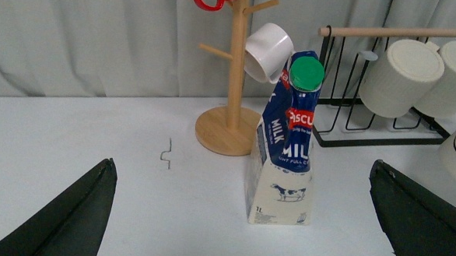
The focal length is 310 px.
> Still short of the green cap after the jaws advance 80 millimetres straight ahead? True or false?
true
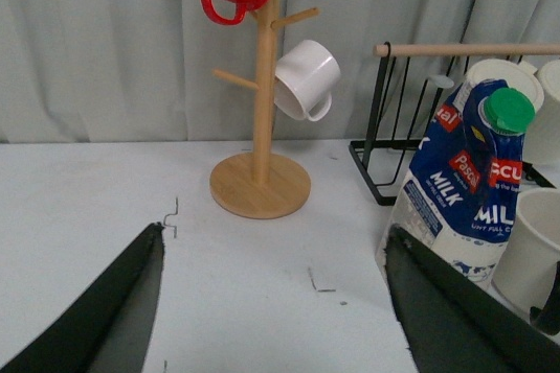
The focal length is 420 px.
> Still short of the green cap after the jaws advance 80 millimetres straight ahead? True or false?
true
